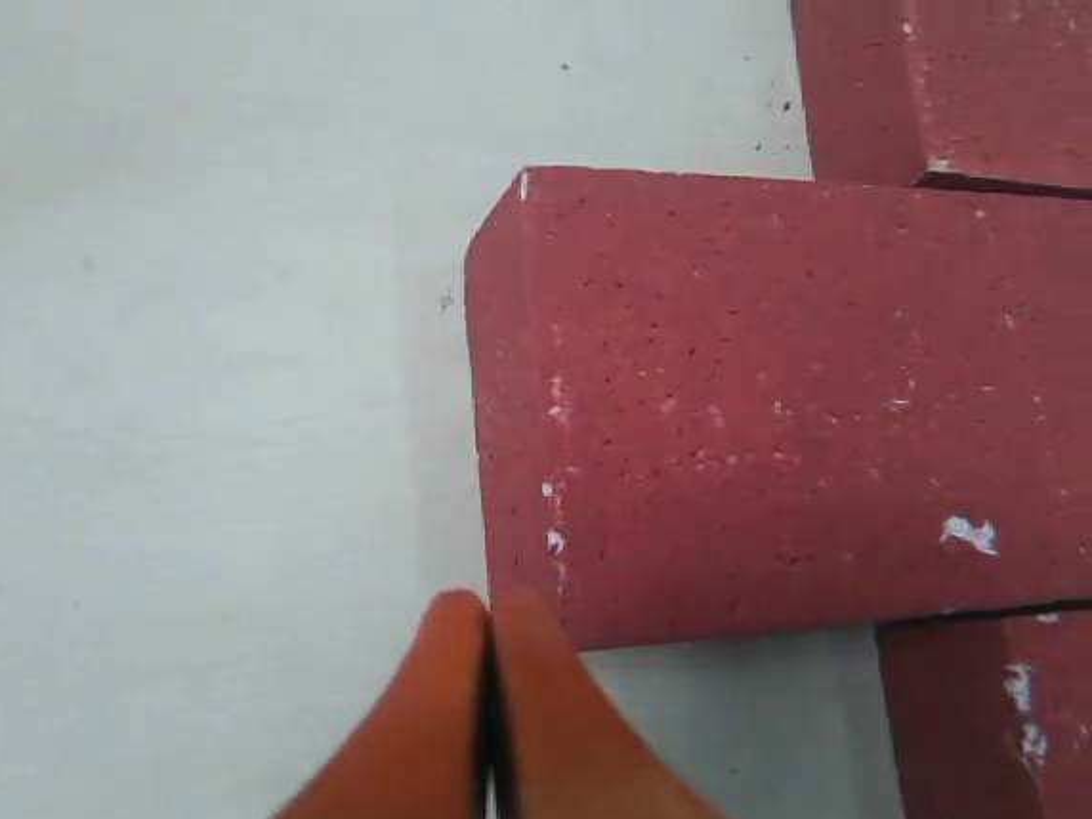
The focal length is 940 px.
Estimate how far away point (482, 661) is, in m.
0.10
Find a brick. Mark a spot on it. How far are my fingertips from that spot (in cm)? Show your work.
Where the fingertips would meet: pixel (492, 665), depth ≈ 12.0 cm
Brick: pixel (751, 386), depth ≈ 23.8 cm
Ahead = object depth - fingertip depth = 23.8 - 12.0 = 11.8 cm
Right of the fingertips ≈ 6.7 cm
Down from the fingertips ≈ -3.9 cm
Total distance = √(ahead² + right² + down²) = √(11.8² + 6.7² + (-3.9)²) = 14.1 cm
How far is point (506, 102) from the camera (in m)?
0.29
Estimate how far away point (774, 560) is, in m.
0.23
